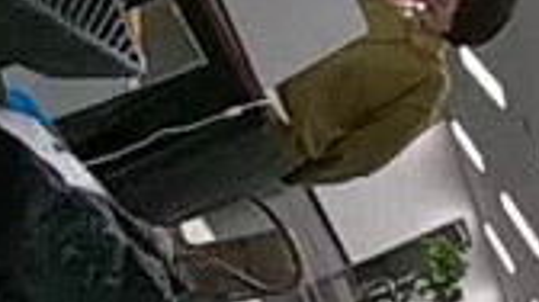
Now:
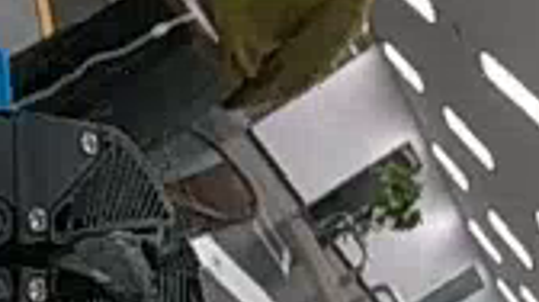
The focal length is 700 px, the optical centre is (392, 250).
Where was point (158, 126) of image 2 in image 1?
[217, 190]
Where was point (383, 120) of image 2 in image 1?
[440, 193]
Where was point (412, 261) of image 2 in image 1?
out of view
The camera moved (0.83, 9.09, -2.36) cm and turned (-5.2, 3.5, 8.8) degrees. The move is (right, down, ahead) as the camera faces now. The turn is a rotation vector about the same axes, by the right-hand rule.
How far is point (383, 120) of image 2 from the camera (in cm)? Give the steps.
Match in image 1: (440, 193)
Lens distortion: small
Without the rotation = (440, 193) rotated by (5.2, -3.5, -8.8) degrees = (383, 125)
Shift in y = 125 − 120 = 5 px, too small to triangulate
Depth ≈ 779.7 cm
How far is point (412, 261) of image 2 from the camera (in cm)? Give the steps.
Match in image 1: out of view, so can't triangulate
Depth ≈ 817.3 cm
